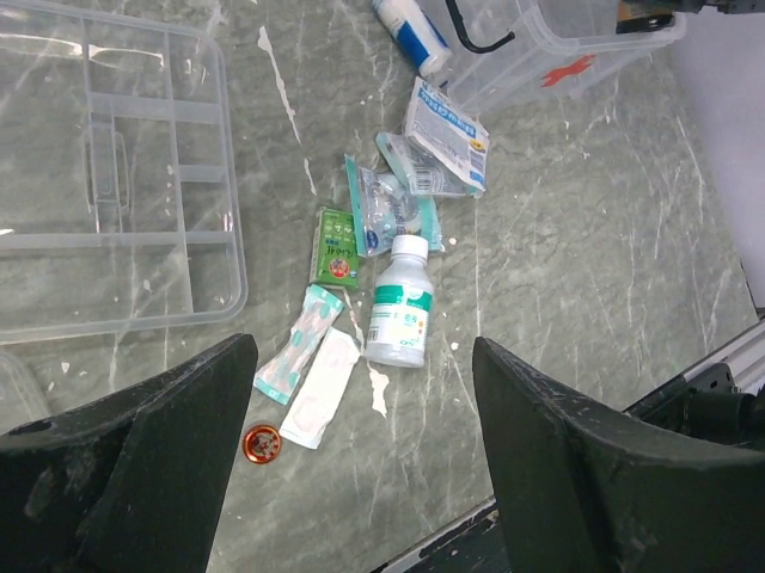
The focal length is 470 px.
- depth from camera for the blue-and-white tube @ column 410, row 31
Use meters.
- roughly 0.406 m
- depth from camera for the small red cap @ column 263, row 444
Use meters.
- roughly 0.320 m
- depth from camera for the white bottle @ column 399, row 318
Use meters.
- roughly 0.342 m
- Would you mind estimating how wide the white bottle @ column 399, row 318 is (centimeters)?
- roughly 4.3 cm
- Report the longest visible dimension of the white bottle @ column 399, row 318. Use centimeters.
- roughly 10.2 cm
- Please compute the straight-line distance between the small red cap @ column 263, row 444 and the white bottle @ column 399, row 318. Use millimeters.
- roughly 129 mm
